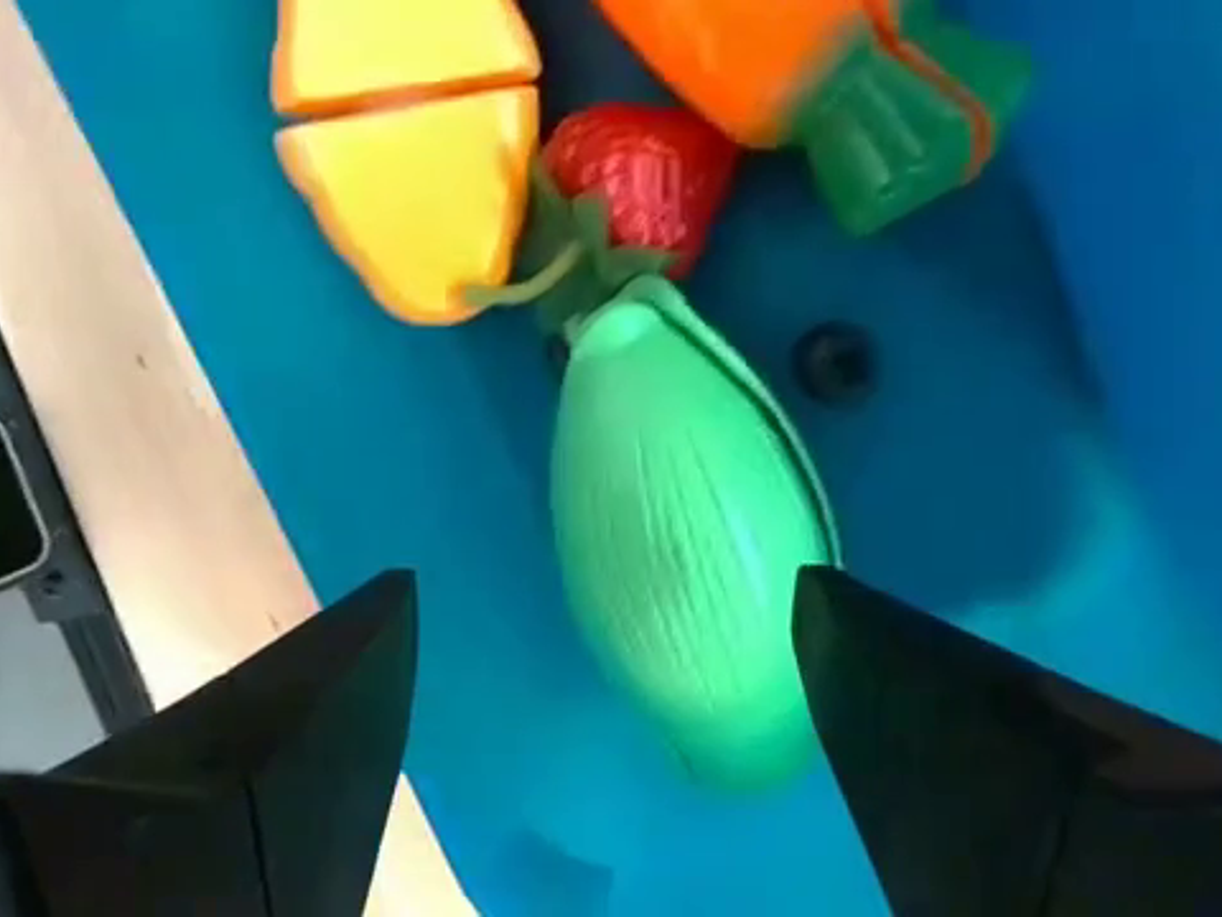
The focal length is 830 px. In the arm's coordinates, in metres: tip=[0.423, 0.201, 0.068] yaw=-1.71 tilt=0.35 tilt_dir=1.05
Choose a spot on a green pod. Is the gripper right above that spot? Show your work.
Green pod: at (688, 505)
Spot straight below the gripper: (657, 537)
Error right in the picture: about 0.004 m
Error up in the picture: about 0.006 m
Picture right, in the arm's axes = (cos(yaw), sin(yaw)) = (cos(-1.71), sin(-1.71)) = (-0.139, -0.990)
Picture up, in the arm's axes = (-sin(yaw), cos(yaw)) = (0.990, -0.139)
Move = error right * picture right + error up * picture up = 0.004 * (-0.139, -0.990) + 0.006 * (0.990, -0.139) = (0.005, -0.005) m
Target = tip + move = (0.423, 0.201) + (0.005, -0.005) = (0.428, 0.196) m
Distance to move = sqrt(0.005^2 + (-0.005)^2) = 0.007 m
Lined up (within 0.02 m)? 0.007 < 0.02, so yes
